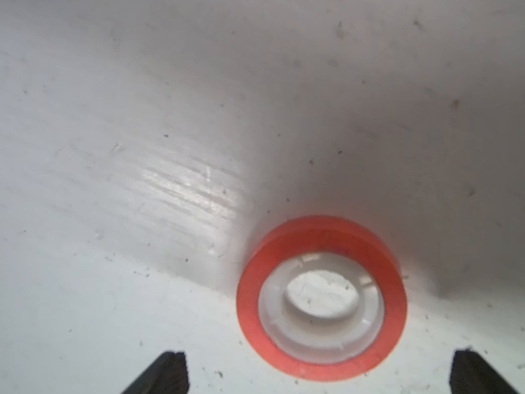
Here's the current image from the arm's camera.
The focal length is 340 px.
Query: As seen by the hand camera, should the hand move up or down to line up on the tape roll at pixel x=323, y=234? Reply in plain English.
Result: Up.
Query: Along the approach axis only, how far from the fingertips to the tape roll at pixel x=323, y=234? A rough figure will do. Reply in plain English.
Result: That'd be 21 mm.
